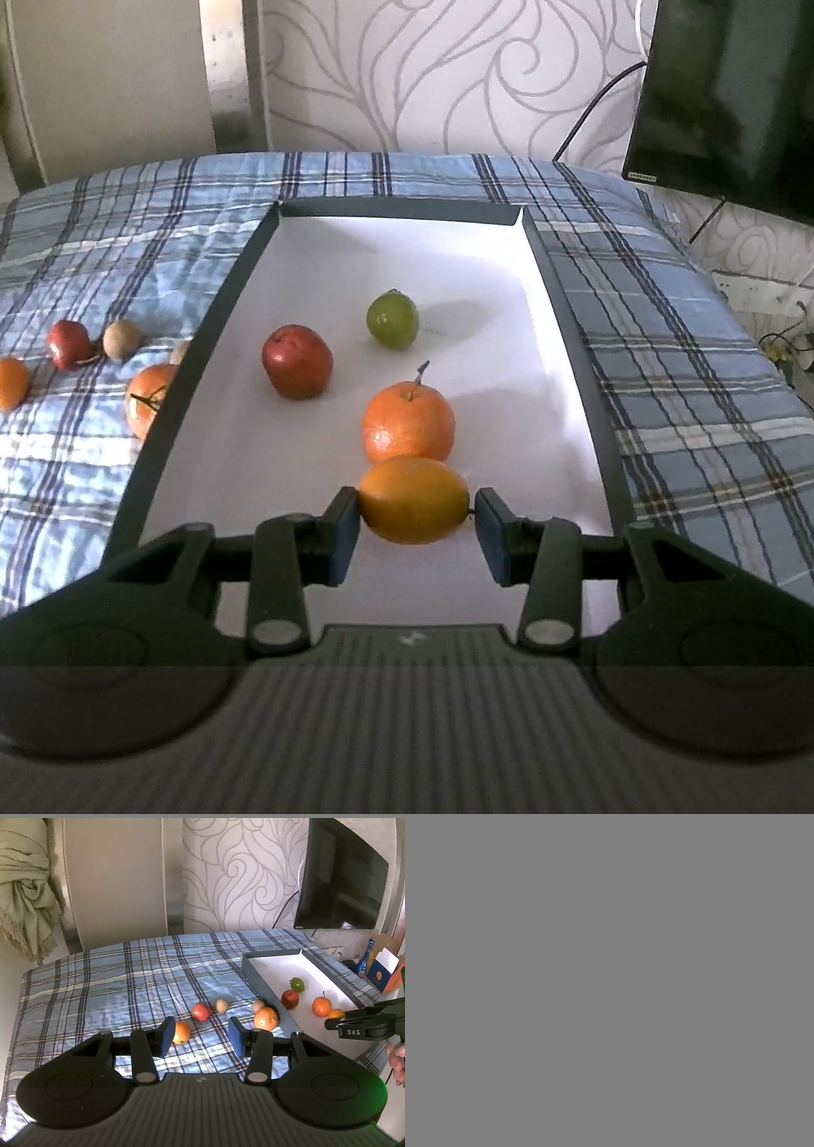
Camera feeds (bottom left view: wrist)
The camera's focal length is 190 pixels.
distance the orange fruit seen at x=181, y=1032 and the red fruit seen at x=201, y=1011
4.9 cm
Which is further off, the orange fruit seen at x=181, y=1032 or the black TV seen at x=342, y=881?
the black TV
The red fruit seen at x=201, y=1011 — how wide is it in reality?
3.0 cm
